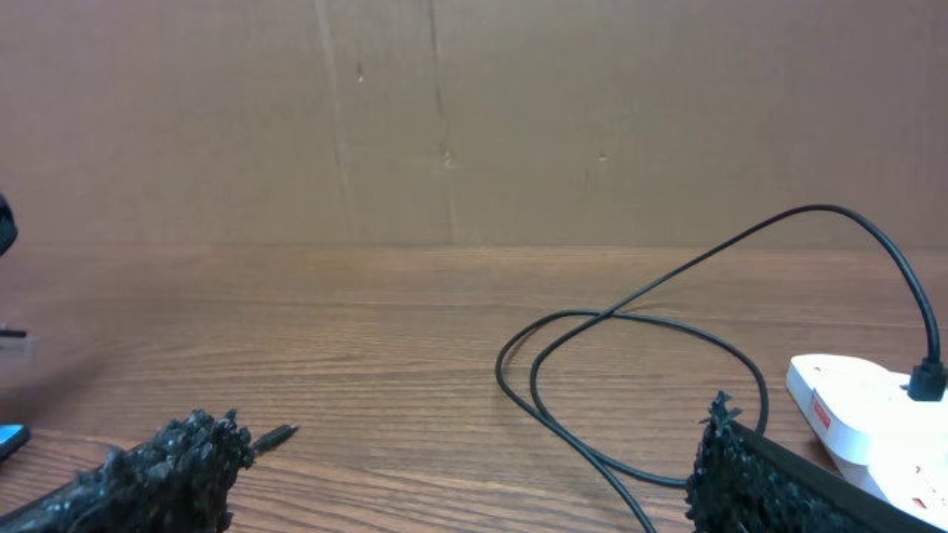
Prompt: How far sideways must you move the gripper to be aligned with the power strip at [880, 430] in cm? Tell me briefly.
Response: Maybe 21.9 cm right.

Prompt: Is the tool tip left of the connector at [920, 385]?
Response: Yes

Prompt: how far do the fingers have to go forward to get to the power strip at [880, 430]
Give it in cm. Tell me briefly.
Response: 12.5 cm along the approach axis.

Prompt: i need the depth for the connector at [920, 385]
Give it in cm. Tell me briefly.
Response: Roughly 25.7 cm.

